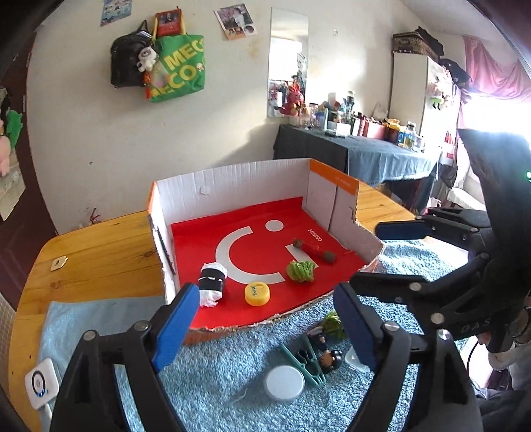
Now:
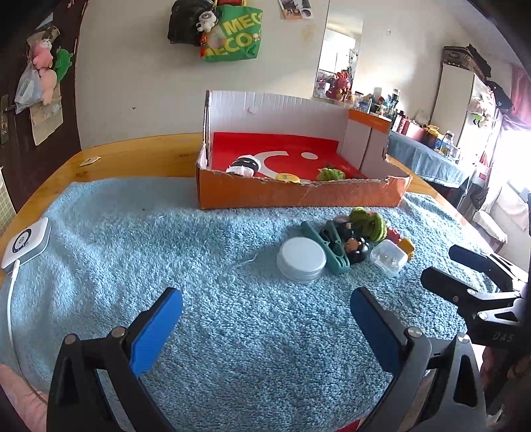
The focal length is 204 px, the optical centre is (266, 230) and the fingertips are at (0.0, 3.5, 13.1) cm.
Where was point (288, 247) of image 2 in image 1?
[271, 380]
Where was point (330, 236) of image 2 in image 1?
[306, 355]
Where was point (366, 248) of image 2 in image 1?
[339, 357]
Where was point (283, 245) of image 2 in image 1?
[266, 378]
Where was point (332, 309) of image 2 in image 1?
[314, 416]
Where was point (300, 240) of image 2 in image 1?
[280, 371]
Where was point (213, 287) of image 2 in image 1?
[221, 421]
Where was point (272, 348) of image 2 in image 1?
out of view
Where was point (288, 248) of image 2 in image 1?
[271, 382]
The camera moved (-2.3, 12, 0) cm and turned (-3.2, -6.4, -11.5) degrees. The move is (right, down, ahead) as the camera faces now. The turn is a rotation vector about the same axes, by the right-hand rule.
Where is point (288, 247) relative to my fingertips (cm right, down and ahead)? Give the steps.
Match in image 1: (271, 380)
Lens distortion: too large to triangulate
Depth by eye ~ 16.3 cm
Right of the camera = (x - centre x) * depth / focal length = (288 - 266) * 16.3 / 204 = 1.8 cm
Down from the camera = (y - centre y) * depth / focal length = (247 - 230) * 16.3 / 204 = 1.4 cm
Offset = (right, down, depth) - fingertips = (1.8, 1.4, 16.3) - (0.0, 3.5, 13.1) = (1.8, -2.1, 3.2) cm
Would the fingertips close on that exact spot? no
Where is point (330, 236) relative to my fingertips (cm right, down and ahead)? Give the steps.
Match in image 1: (306, 355)
Lens distortion: too large to triangulate
Depth by eye ~ 18.0 cm
Right of the camera ~ 5.8 cm
Down from the camera ~ 0.5 cm
Offset = (right, down, depth) - fingertips = (5.8, 0.5, 18.0) - (0.0, 3.5, 13.1) = (5.8, -3.0, 4.9) cm
Would the fingertips close on that exact spot? no
